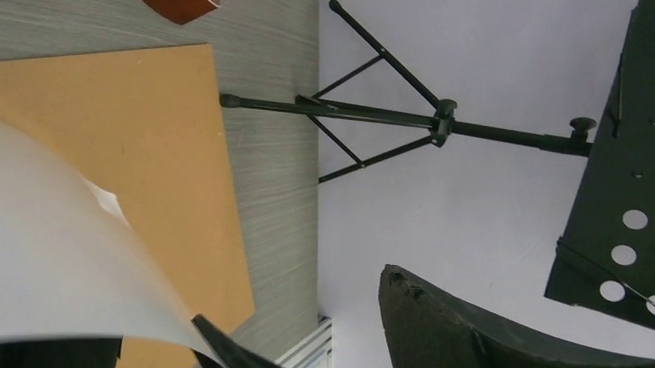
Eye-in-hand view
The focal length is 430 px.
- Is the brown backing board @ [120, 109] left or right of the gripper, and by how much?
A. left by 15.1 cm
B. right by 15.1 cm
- A.
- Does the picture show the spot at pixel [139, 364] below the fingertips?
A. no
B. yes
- B.
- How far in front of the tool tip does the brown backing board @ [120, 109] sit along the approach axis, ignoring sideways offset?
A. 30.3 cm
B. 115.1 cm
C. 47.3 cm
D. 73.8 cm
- A.
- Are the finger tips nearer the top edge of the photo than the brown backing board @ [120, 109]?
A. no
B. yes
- A.
